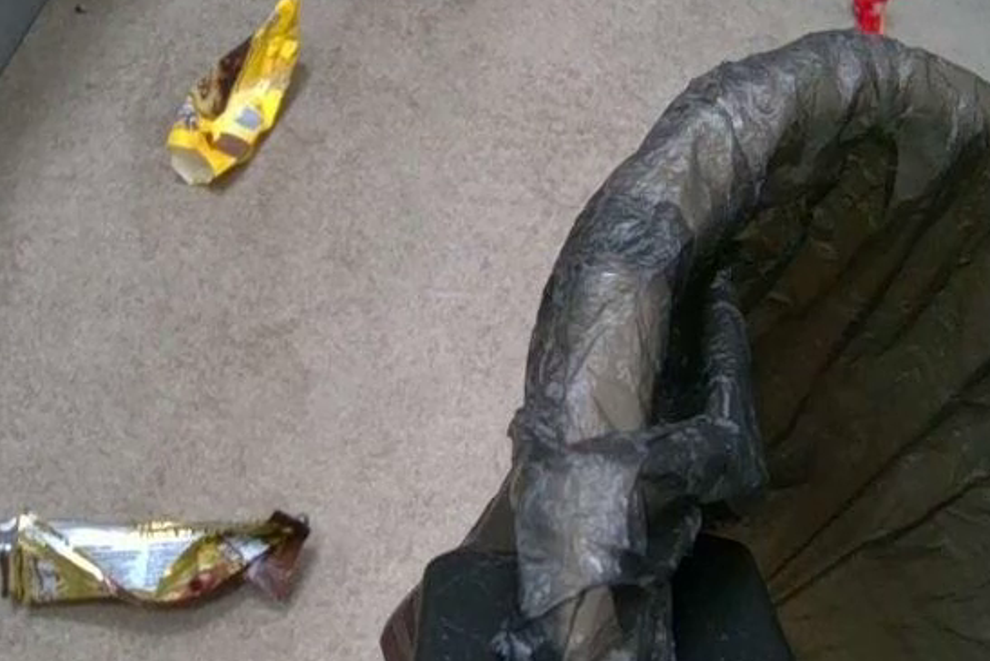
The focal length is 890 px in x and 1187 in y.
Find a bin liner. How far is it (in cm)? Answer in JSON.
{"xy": [866, 330], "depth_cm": 18.7}
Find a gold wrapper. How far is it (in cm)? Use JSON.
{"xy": [160, 565], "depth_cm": 55.1}
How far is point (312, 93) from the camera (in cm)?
87.7
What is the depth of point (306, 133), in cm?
84.3
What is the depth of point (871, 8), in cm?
108.9
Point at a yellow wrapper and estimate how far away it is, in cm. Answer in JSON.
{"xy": [232, 104], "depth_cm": 81.8}
